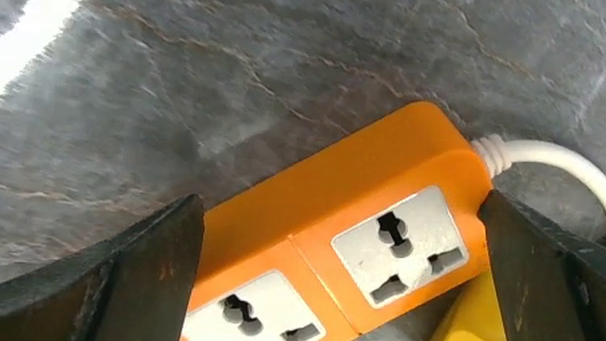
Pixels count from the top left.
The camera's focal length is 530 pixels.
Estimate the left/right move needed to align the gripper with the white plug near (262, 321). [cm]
It's 2.3 centimeters left.
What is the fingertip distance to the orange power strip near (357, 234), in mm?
That's about 12 millimeters.
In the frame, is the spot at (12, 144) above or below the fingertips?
The spot at (12, 144) appears above the fingertips in the frame.
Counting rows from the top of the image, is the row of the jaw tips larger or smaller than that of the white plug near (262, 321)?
The row number is smaller for the jaw tips.
